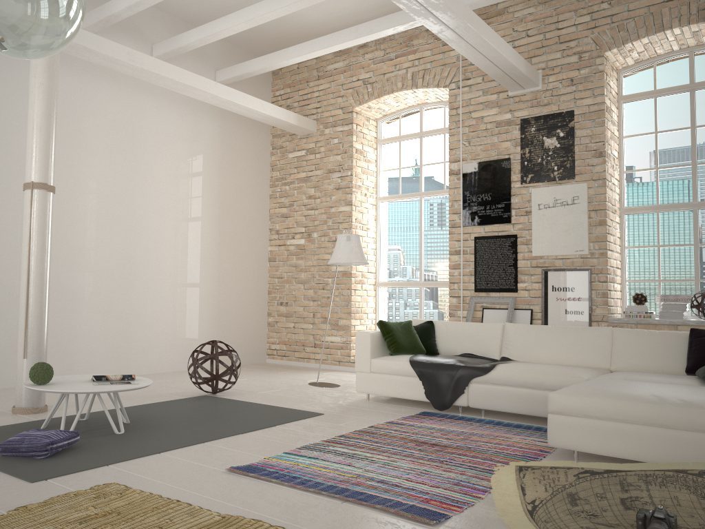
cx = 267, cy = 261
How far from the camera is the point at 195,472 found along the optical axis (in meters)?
3.41

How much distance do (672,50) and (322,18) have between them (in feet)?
13.6

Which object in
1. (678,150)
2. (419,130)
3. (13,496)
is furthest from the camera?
(419,130)

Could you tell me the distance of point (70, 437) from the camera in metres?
3.80

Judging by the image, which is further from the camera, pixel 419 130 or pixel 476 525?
pixel 419 130

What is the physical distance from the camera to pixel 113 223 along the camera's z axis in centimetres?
749

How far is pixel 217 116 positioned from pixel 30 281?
4.61 m

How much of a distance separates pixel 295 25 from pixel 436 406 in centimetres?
560

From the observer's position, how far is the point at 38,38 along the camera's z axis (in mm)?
2379

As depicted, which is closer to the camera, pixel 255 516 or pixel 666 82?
pixel 255 516

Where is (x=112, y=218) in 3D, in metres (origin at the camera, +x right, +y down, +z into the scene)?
(-1.89, -0.52, 7.48)

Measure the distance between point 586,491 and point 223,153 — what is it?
6991mm

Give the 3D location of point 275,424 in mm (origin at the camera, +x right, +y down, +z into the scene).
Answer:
(61, 1261, 4741)

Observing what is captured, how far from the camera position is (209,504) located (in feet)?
9.47

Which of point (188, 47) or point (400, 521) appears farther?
point (188, 47)

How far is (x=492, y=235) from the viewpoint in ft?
24.2

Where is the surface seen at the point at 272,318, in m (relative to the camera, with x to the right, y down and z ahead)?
(0.07, 0.89, 9.54)

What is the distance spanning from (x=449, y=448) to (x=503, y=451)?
1.13 ft

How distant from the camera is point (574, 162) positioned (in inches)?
268

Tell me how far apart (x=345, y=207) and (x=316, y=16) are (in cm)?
262

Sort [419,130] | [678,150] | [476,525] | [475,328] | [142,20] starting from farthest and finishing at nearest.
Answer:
[419,130], [142,20], [678,150], [475,328], [476,525]

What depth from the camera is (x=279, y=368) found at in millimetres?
8796

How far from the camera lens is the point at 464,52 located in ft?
20.3
